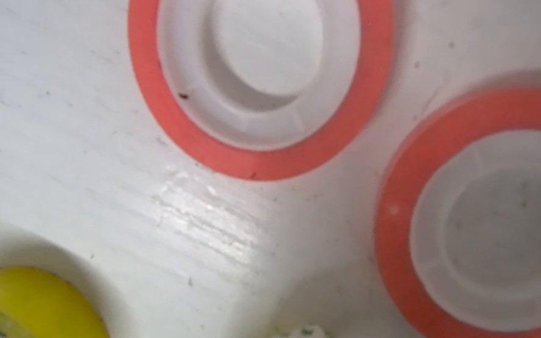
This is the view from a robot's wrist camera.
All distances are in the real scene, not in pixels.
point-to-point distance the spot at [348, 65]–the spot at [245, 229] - 1.7 inches.
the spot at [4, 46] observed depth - 3.9 inches.
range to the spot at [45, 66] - 3.9 inches.
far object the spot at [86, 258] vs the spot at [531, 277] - The spot at [86, 258].
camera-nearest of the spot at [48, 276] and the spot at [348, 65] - The spot at [348, 65].
